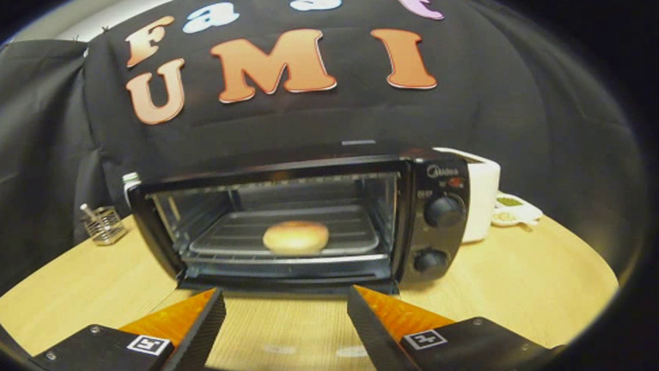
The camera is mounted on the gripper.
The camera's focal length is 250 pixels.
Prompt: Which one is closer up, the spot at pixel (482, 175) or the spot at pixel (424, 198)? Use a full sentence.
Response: Of the spot at pixel (482, 175) and the spot at pixel (424, 198), the one in front from the camera's view is the spot at pixel (424, 198).

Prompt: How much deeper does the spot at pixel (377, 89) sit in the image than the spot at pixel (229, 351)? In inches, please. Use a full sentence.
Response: Compared with the spot at pixel (229, 351), the spot at pixel (377, 89) is farther from the lens by 19.2in.

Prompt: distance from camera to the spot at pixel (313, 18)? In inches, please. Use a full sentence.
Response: As far as I can tell, the spot at pixel (313, 18) is 22.7in from the camera.

